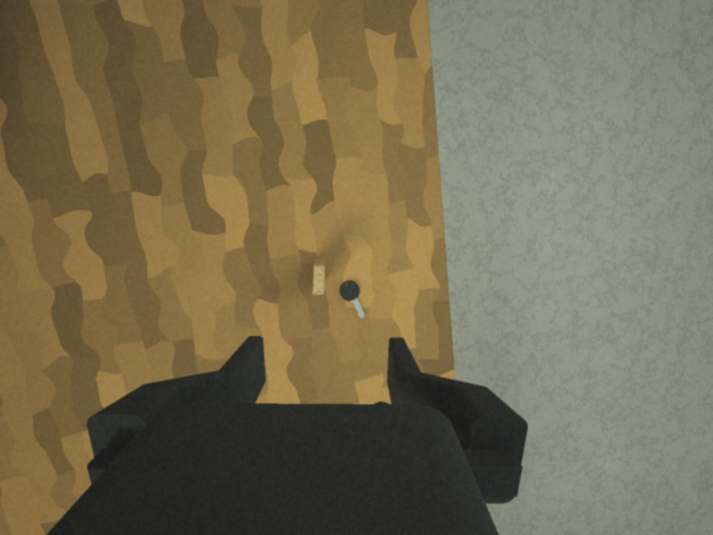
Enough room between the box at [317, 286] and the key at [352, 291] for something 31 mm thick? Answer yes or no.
no
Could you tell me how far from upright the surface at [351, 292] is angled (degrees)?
approximately 90°
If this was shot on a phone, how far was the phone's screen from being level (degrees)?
approximately 10°
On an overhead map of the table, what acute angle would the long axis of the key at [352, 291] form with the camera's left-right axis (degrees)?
approximately 57°
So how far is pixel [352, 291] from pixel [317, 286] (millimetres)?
approximately 72 mm
